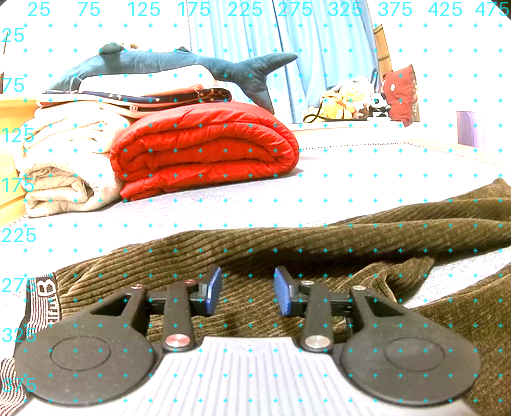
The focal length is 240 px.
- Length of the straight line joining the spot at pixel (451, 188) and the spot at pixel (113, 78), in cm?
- 122.1cm.
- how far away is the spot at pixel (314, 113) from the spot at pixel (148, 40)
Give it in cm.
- 116.4cm.
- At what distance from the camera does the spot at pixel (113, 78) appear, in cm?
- 74.6cm.
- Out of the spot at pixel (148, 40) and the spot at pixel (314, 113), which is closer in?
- The spot at pixel (148, 40).
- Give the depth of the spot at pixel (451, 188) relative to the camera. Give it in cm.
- 44.4cm.
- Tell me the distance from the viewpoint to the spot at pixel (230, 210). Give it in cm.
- 49.5cm.
